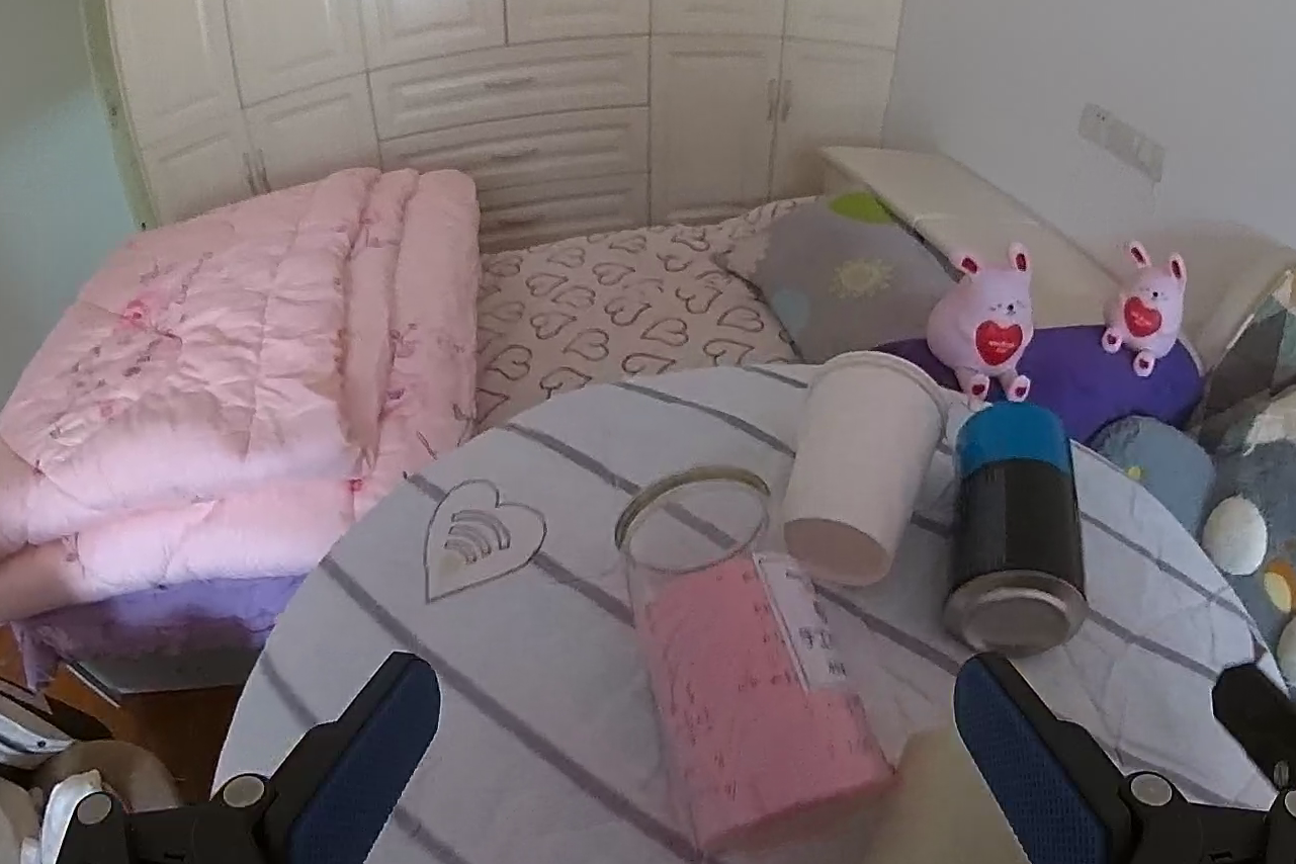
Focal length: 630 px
Q1. To approach the white paper cup, should a gripper at the image's centre head left or right in the picture?
A1. right

Q2. Sliding the white paper cup straight sideways out of the frame, which way is the shorter trip, right or left?
A2. right

